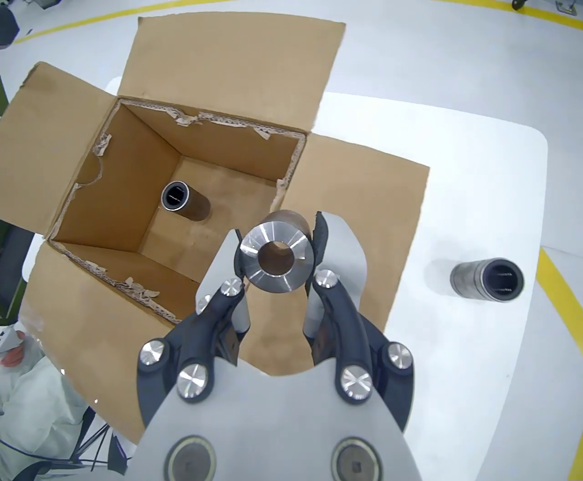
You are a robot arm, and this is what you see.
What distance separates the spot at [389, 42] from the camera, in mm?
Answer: 1133 millimeters, roughly.
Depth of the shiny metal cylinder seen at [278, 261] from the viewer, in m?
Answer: Roughly 0.105 meters from the viewpoint.
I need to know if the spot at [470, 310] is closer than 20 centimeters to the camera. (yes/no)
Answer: No
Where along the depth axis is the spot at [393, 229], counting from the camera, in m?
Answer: Its depth is about 0.185 meters.
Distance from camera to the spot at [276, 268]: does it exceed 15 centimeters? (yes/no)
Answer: No
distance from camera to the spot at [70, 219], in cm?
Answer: Close to 29.8 centimeters.
